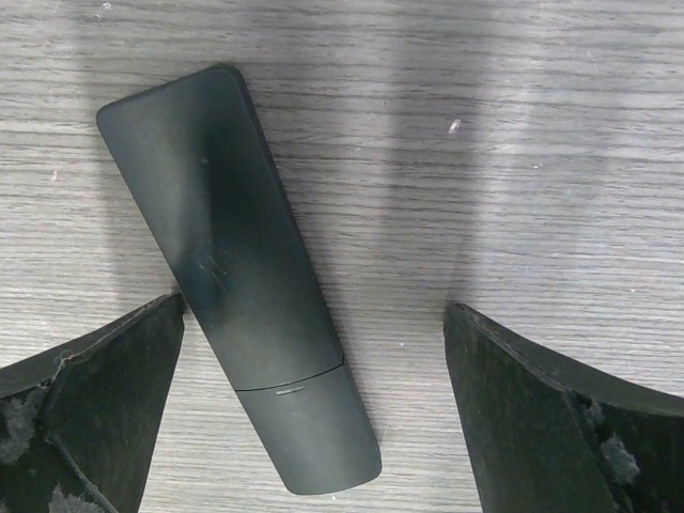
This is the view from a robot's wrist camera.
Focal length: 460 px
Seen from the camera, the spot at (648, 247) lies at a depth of 14.4 centimetres.
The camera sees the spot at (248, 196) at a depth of 12.5 centimetres.
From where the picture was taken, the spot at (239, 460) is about 18.3 centimetres away.
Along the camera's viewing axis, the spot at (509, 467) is 9.9 centimetres out.
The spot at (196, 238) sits 12.8 centimetres from the camera.
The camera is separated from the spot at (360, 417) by 16.2 centimetres.
